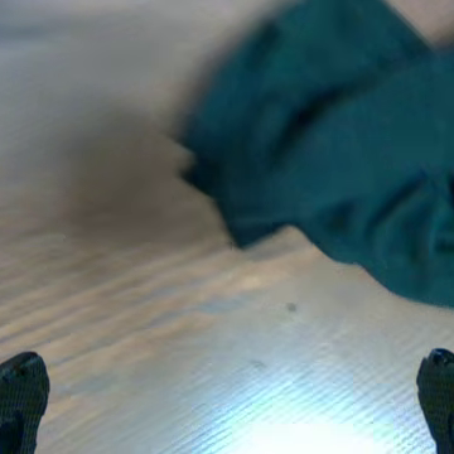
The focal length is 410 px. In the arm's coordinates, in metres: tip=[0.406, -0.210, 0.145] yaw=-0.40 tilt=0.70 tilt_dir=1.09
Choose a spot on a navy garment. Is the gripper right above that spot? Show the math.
Navy garment: at (440, 158)
Where the gripper would land: (216, 346)
Error right in the image: about 0.139 m
Error up in the image: about 0.115 m
Image right, in the arm's axes = (cos(yaw), sin(yaw)) = (cos(-0.40), sin(-0.40)) = (0.921, -0.389)
Image up, in the arm's axes = (-sin(yaw), cos(yaw)) = (0.389, 0.921)
Move = error right * image right + error up * image up = 0.139 * (0.921, -0.389) + 0.115 * (0.389, 0.921) = (0.173, 0.052) m
Target = tip + move = (0.406, -0.210) + (0.173, 0.052) = (0.579, -0.158) m
Distance to move = sqrt(0.173^2 + 0.052^2) = 0.181 m
Lined up (within 0.02 m)? 0.181 >= 0.02, so no
